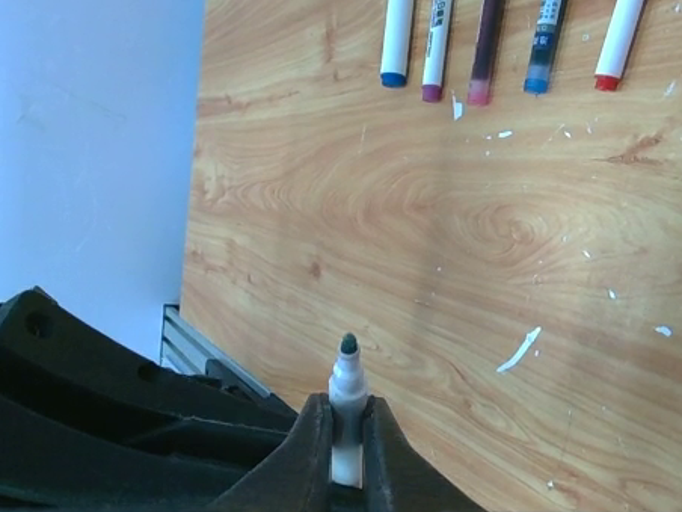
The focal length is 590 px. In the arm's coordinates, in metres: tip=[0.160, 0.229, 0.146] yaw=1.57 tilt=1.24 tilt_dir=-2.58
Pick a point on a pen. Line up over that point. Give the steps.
Pen: pixel (545, 37)
Spot straight below the gripper: (644, 395)
Offset right in the picture ≈ -0.033 m
Offset up in the picture ≈ 0.156 m
Picture right, in the arm's axes = (cos(yaw), sin(yaw)) = (cos(1.57), sin(1.57)) = (0.001, 1.000)
Picture up, in the arm's axes = (-sin(yaw), cos(yaw)) = (-1.000, 0.001)
Move = offset right * picture right + offset up * picture up = -0.033 * (0.001, 1.000) + 0.156 * (-1.000, 0.001) = (-0.156, -0.033) m
New position = tip + move = (0.160, 0.229) + (-0.156, -0.033) = (0.004, 0.196) m
Length of the move = sqrt((-0.156)^2 + (-0.033)^2) = 0.159 m
Lined up before the move (within 0.02 m)? 0.159 >= 0.02, so no
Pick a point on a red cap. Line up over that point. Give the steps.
Red cap: pixel (605, 82)
Spot straight below the gripper: (644, 395)
Offset right in the picture ≈ -0.006 m
Offset up in the picture ≈ 0.125 m
Picture right, in the arm's axes = (cos(yaw), sin(yaw)) = (cos(1.57), sin(1.57)) = (0.001, 1.000)
Picture up, in the arm's axes = (-sin(yaw), cos(yaw)) = (-1.000, 0.001)
Move = offset right * picture right + offset up * picture up = -0.006 * (0.001, 1.000) + 0.125 * (-1.000, 0.001) = (-0.125, -0.006) m
New position = tip + move = (0.160, 0.229) + (-0.125, -0.006) = (0.035, 0.223) m
Length of the move = sqrt((-0.125)^2 + (-0.006)^2) = 0.125 m
Lined up before the move (within 0.02 m)? 0.125 >= 0.02, so no
